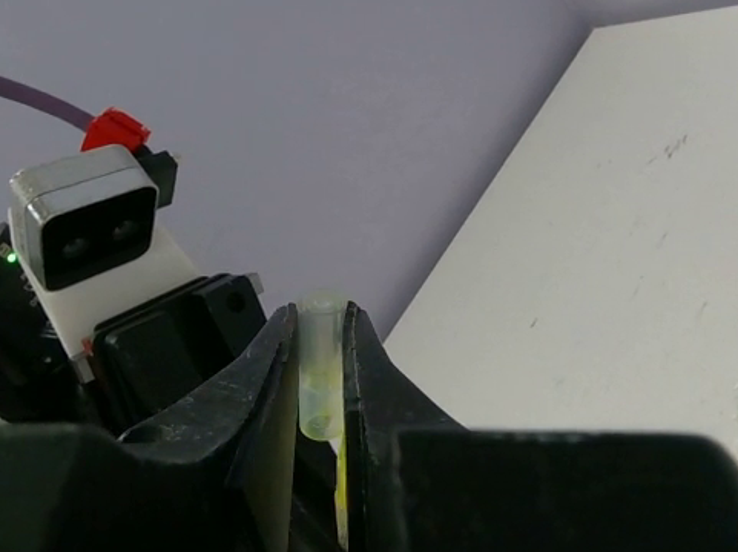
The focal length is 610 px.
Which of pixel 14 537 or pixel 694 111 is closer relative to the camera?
pixel 14 537

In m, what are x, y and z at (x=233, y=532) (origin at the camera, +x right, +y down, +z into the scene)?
(-0.015, 0.028, 0.066)

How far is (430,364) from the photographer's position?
0.712 m

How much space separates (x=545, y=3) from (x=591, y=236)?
14.84 inches

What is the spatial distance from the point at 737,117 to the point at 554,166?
20.7cm

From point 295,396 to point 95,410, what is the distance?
124mm

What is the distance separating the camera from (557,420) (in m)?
0.530

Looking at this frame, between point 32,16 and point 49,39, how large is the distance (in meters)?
0.027

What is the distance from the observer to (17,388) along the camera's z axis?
0.262 m

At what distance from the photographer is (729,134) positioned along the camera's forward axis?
0.541 meters

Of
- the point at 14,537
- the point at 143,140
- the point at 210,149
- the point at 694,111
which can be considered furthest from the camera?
the point at 210,149

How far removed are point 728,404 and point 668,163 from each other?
25.2 centimetres

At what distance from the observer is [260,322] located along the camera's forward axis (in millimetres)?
230

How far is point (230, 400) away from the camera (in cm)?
8.9

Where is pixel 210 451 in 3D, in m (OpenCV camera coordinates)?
(-0.017, 0.019, 0.066)

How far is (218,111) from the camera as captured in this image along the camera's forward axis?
2.268 ft

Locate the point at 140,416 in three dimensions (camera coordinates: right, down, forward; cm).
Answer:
(-7.7, 4.7, 20.3)

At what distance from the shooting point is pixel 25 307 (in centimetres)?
25.4

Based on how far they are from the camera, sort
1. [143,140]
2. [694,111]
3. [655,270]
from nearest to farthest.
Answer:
[143,140] → [655,270] → [694,111]

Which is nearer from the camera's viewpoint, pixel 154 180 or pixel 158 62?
pixel 154 180

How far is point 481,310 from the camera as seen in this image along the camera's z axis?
0.688 meters

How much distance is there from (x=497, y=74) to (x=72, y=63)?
0.524 m

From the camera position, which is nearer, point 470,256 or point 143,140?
point 143,140
